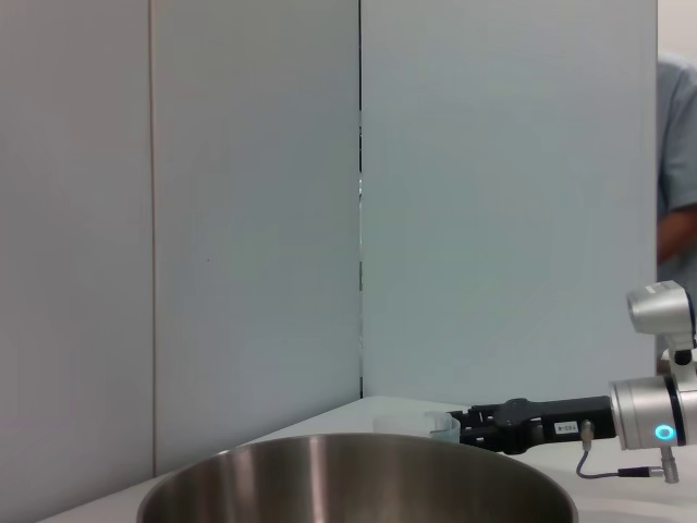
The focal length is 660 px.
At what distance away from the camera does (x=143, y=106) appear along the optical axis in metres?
0.641

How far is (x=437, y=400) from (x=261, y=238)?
34.9 centimetres

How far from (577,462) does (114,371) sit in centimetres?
46.2

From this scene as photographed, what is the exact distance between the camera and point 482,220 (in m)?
0.890

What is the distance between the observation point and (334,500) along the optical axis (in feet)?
1.421

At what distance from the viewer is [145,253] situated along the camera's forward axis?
2.110 ft

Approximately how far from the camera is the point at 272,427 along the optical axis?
0.806 m

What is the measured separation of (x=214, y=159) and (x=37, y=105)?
0.674 feet

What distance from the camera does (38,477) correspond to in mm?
552

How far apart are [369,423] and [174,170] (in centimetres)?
38.8

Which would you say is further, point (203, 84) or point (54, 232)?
point (203, 84)

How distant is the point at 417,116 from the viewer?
3.058ft

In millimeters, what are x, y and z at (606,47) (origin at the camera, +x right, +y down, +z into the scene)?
(319, -261, 807)

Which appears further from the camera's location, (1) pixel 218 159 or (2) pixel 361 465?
(1) pixel 218 159

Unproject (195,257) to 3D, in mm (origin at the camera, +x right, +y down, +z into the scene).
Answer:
(-153, -7, 699)

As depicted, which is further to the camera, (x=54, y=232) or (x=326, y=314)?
(x=326, y=314)

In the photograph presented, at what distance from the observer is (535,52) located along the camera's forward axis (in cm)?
84.8
